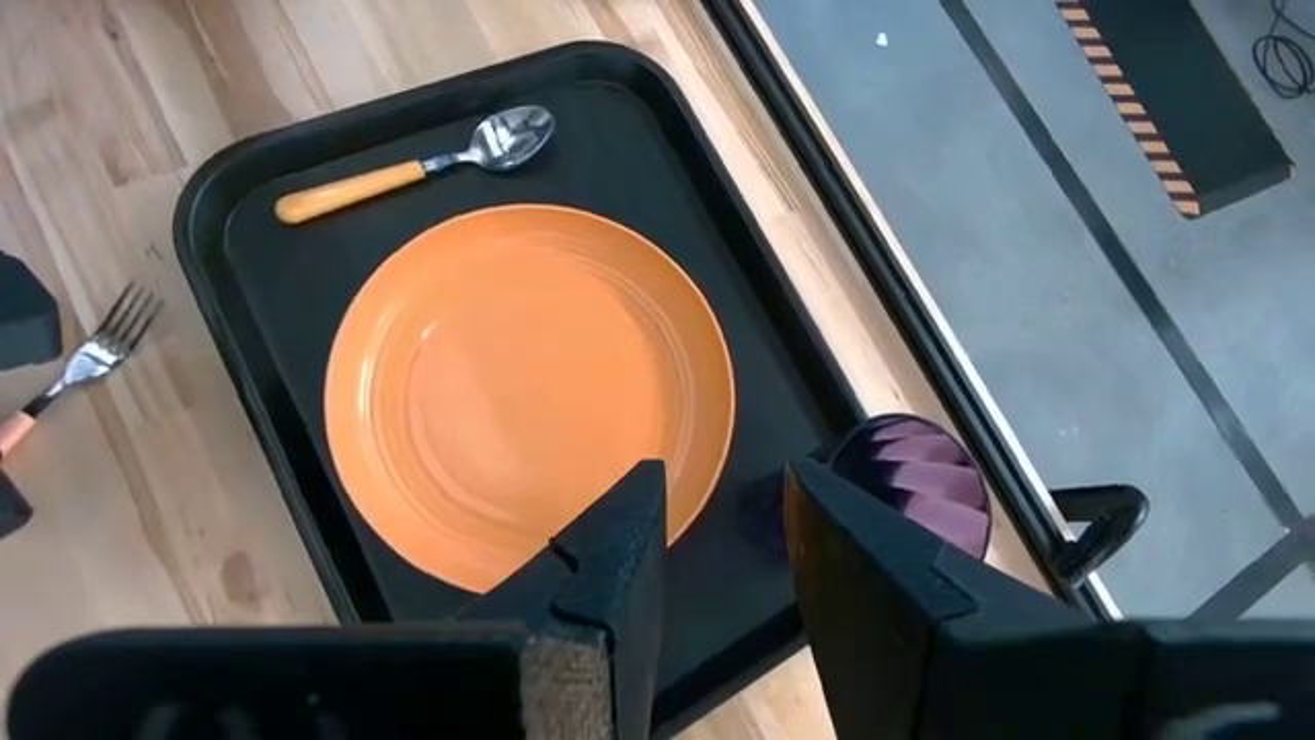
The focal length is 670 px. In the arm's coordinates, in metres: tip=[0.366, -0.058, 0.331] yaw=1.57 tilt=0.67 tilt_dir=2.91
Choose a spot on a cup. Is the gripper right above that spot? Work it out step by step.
Cup: at (915, 484)
Spot straight below the gripper: (591, 549)
Gap right in the picture ≈ 0.156 m
Gap up in the picture ≈ 0.030 m
Picture right, in the arm's axes = (cos(yaw), sin(yaw)) = (cos(1.57), sin(1.57)) = (0.001, 1.000)
Picture up, in the arm's axes = (-sin(yaw), cos(yaw)) = (-1.000, 0.001)
Move = gap right × picture right + gap up × picture up = 0.156 × (0.001, 1.000) + 0.030 × (-1.000, 0.001) = (-0.030, 0.156) m
New position = tip + move = (0.366, -0.058) + (-0.030, 0.156) = (0.336, 0.098) m
Distance to move = √((-0.030)² + 0.156²) = 0.159 m
Lined up (within 0.02 m)? 0.159 ≥ 0.02, so no
